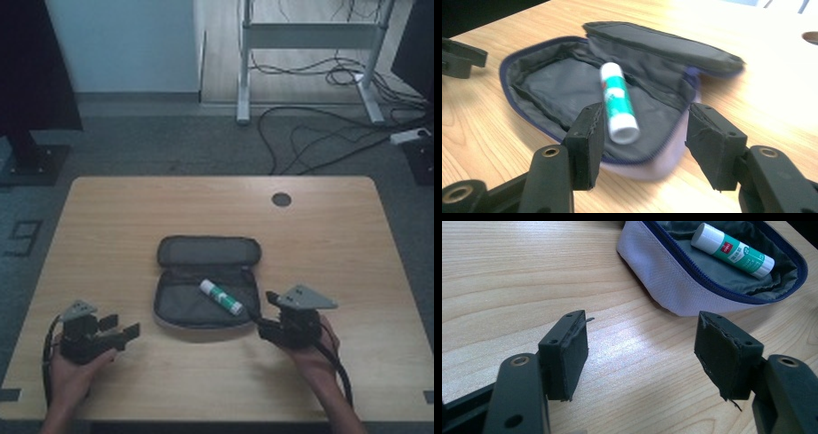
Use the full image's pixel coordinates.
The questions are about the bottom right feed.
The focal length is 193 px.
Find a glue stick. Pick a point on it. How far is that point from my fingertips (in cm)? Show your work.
Where the fingertips would meet: at (638, 319), depth ~ 10.8 cm
Glue stick: at (732, 249), depth ~ 21.1 cm
Forward = object depth - fingertip depth = 21.1 - 10.8 = 10.3 cm
Right of the fingertips ~ 10.9 cm
Down from the fingertips ~ -8.1 cm
Distance = sqrt(forward**2 + right**2 + down**2) = sqrt(10.3**2 + 10.9**2 + (-8.1)**2) = 17.0 cm
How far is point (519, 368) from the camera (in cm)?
6.3
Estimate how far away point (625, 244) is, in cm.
16.5
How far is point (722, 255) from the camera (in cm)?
21.6
